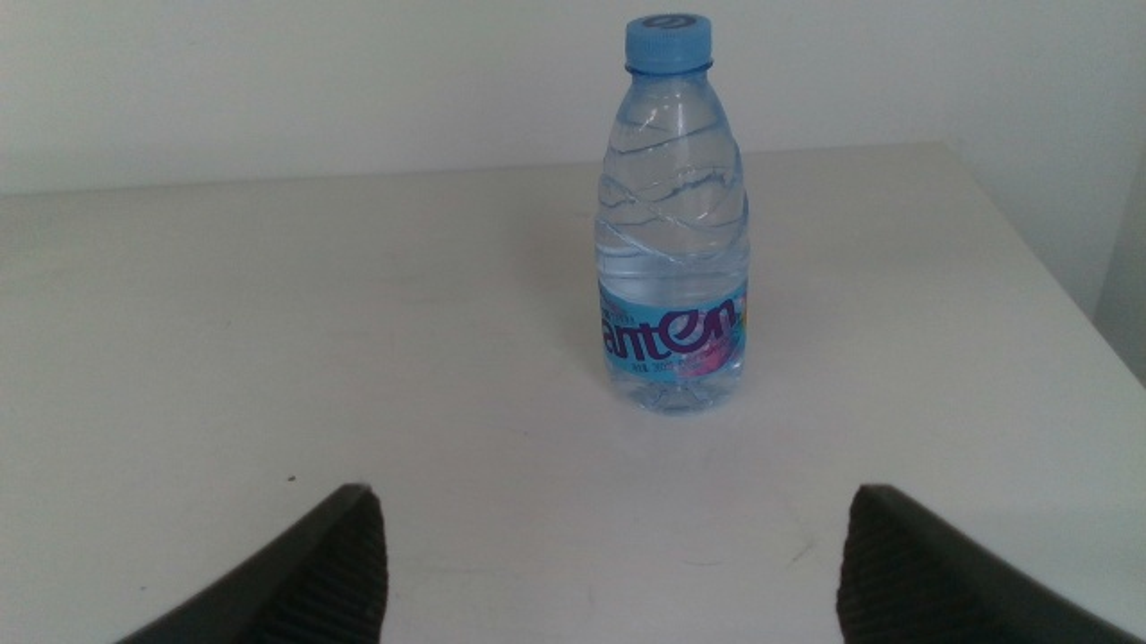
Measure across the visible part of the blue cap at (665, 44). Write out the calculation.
Actual span: about 3.0 cm
Edge pixels: (625, 44), (709, 44)
Span in the image = 709 - 625 = 84 px
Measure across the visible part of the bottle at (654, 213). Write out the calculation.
Actual span: about 6.0 cm
Edge pixels: (596, 216), (746, 210)
Span in the image = sqrt((746 - 596)^2 + (216 - 210)^2) = 150 px
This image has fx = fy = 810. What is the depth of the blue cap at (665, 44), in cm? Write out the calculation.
Depth = focal length * actual span / span in the image = 810 * 3.0 / 84 = 28.9 cm
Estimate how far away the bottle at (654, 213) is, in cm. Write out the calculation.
Depth = focal length * actual span / span in the image = 810 * 6.0 / 150 = 32.4 cm
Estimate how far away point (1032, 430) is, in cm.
34.2
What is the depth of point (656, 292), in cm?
33.1
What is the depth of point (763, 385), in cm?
38.2
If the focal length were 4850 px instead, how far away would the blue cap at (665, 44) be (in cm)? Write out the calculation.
Depth = focal length * actual span / span in the image = 4850 * 3.0 / 84 = 173.2 cm
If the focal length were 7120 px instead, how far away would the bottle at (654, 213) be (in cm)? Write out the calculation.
Depth = focal length * actual span / span in the image = 7120 * 6.0 / 150 = 284.8 cm
